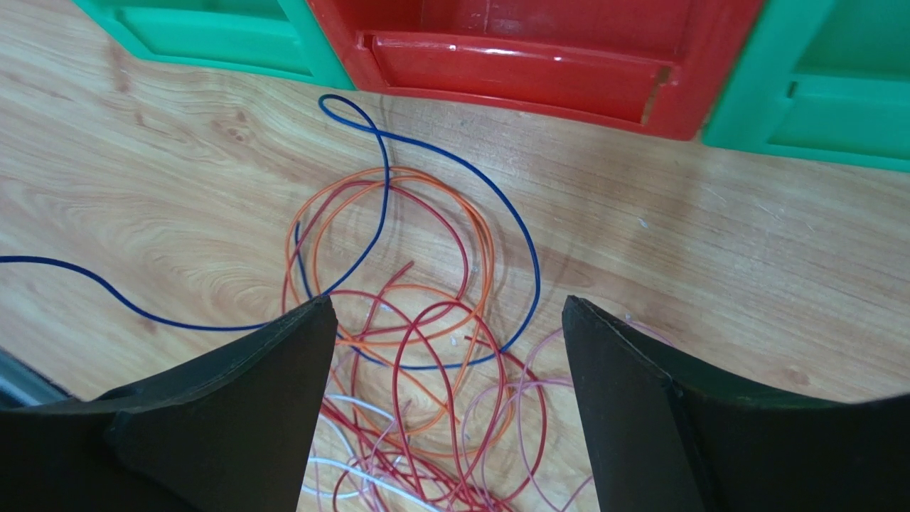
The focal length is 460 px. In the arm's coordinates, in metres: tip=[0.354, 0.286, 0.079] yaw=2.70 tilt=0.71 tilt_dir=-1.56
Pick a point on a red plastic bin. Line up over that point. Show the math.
Red plastic bin: at (614, 62)
Where the gripper would land: (498, 259)
Error right in the image: about 0.046 m
Error up in the image: about 0.073 m
Image right, in the arm's axes = (cos(yaw), sin(yaw)) = (cos(2.70), sin(2.70)) = (-0.904, 0.427)
Image up, in the arm's axes = (-sin(yaw), cos(yaw)) = (-0.427, -0.904)
Move = error right * image right + error up * image up = 0.046 * (-0.904, 0.427) + 0.073 * (-0.427, -0.904) = (-0.073, -0.046) m
Goal = tip + move = (0.354, 0.286) + (-0.073, -0.046) = (0.281, 0.240) m
Distance to move = sqrt((-0.073)^2 + (-0.046)^2) = 0.086 m
Lined up to begin with (within 0.02 m)? 0.086 >= 0.02, so no
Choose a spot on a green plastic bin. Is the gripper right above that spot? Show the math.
Green plastic bin: at (813, 104)
Where the gripper would land: (498, 259)
Error right in the image: about 0.094 m
Error up in the image: about 0.061 m
Image right, in the arm's axes = (cos(yaw), sin(yaw)) = (cos(2.70), sin(2.70)) = (-0.904, 0.427)
Image up, in the arm's axes = (-sin(yaw), cos(yaw)) = (-0.427, -0.904)
Move = error right * image right + error up * image up = 0.094 * (-0.904, 0.427) + 0.061 * (-0.427, -0.904) = (-0.111, -0.015) m
Goal = tip + move = (0.354, 0.286) + (-0.111, -0.015) = (0.243, 0.271) m
Distance to move = sqrt((-0.111)^2 + (-0.015)^2) = 0.112 m
Lined up (within 0.02 m)? 0.112 >= 0.02, so no
